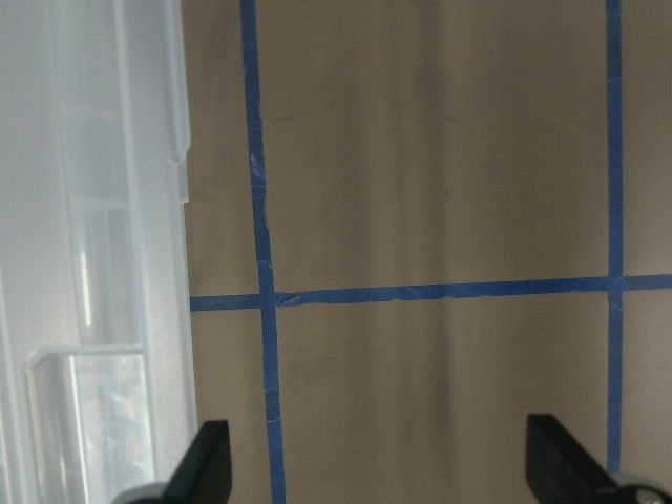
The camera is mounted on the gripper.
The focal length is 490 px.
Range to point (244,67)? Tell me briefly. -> Relative to the camera, point (244,67) sits at a depth of 31.7 cm.
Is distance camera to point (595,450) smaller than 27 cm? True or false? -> False.
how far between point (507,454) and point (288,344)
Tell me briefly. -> The vector from point (507,454) to point (288,344) has a length of 17.3 cm.
